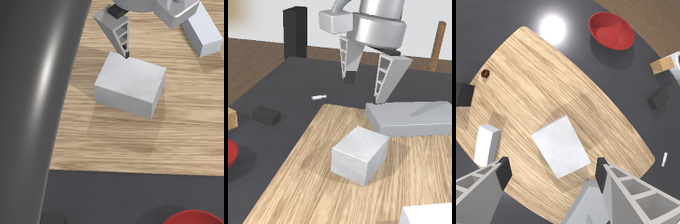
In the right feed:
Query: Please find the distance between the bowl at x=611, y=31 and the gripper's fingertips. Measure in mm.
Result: It measures 328 millimetres.
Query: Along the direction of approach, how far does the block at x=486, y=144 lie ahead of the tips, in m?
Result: The block at x=486, y=144: 0.120 metres.
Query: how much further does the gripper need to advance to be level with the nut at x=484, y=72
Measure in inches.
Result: About 6.7 inches, forward only.
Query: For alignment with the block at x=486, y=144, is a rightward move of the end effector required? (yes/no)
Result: no
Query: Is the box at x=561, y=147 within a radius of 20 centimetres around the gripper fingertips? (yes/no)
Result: yes
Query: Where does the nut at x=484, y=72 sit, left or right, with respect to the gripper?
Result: Confirmed: left.
